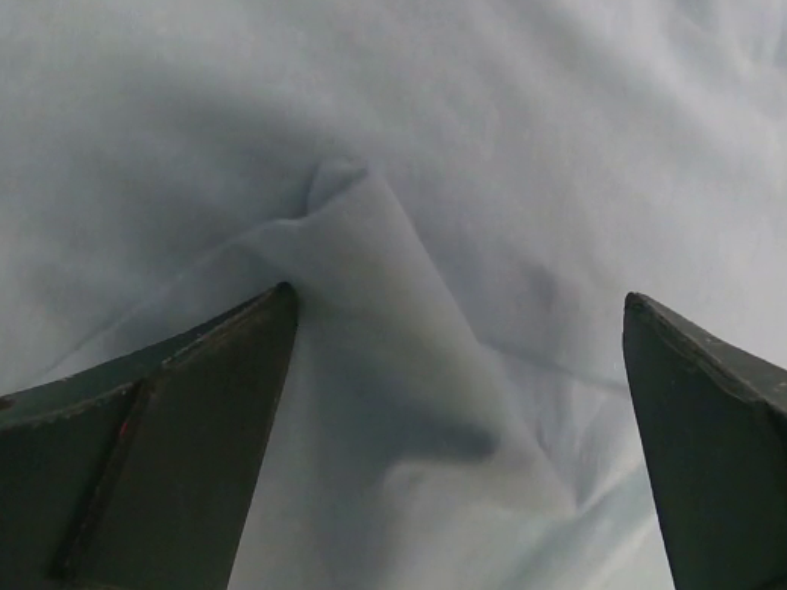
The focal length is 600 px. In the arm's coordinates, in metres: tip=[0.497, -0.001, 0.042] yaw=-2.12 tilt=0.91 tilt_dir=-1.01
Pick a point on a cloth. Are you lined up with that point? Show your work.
Cloth: at (476, 103)
Going straight down, the gripper lands at: (422, 288)
Error right in the image ≈ 0.017 m
Error up in the image ≈ 0.053 m
Image right, in the arm's axes = (cos(yaw), sin(yaw)) = (cos(-2.12), sin(-2.12)) = (-0.522, -0.853)
Image up, in the arm's axes = (-sin(yaw), cos(yaw)) = (0.853, -0.522)
Move = error right · image right + error up · image up = 0.017 · (-0.522, -0.853) + 0.053 · (0.853, -0.522) = (0.036, -0.042) m
Target = tip + move = (0.497, -0.001) + (0.036, -0.042) = (0.533, -0.043) m
Distance to move = √(0.036² + (-0.042)²) = 0.055 m
Lined up (within 0.02 m)? 0.055 ≥ 0.02, so no
